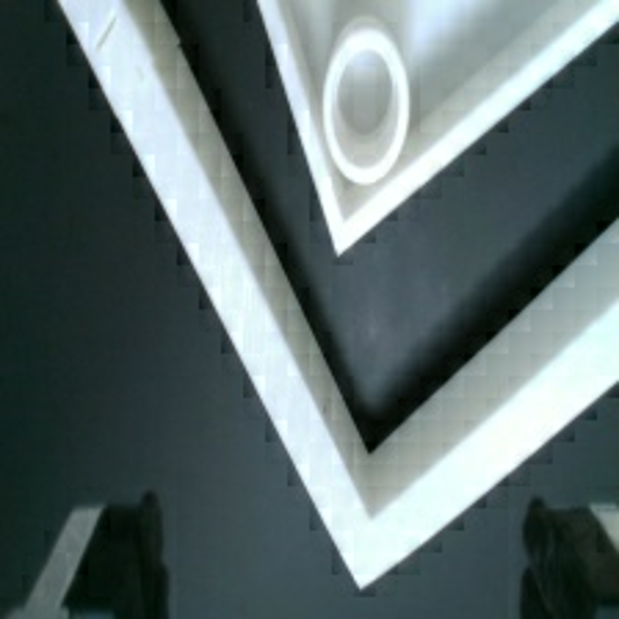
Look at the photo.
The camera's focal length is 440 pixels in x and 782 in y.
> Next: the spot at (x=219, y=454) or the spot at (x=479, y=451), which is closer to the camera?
The spot at (x=479, y=451).
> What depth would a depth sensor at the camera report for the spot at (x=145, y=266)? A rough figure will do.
Roughly 22 centimeters.
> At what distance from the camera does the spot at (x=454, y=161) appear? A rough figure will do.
Roughly 20 centimeters.
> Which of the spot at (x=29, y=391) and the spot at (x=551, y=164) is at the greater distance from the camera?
The spot at (x=29, y=391).
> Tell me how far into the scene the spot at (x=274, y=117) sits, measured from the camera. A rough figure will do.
Roughly 20 centimeters.
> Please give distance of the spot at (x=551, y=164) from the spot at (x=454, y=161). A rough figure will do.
Roughly 4 centimeters.
